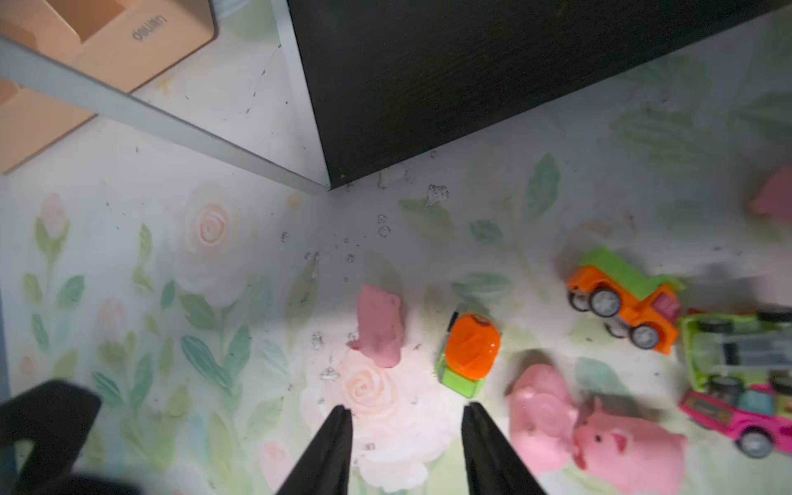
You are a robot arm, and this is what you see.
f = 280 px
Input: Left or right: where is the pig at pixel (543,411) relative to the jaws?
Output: Right
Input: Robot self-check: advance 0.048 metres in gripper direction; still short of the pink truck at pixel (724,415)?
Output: No
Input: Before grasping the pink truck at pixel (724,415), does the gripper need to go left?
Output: No
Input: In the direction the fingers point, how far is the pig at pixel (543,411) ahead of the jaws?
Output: 3.3 centimetres
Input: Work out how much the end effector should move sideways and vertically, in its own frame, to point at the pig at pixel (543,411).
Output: Right by 7.4 centimetres; down by 4.4 centimetres
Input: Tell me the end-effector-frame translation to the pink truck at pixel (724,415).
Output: Right by 14.6 centimetres; down by 2.8 centimetres; forward by 2.1 centimetres
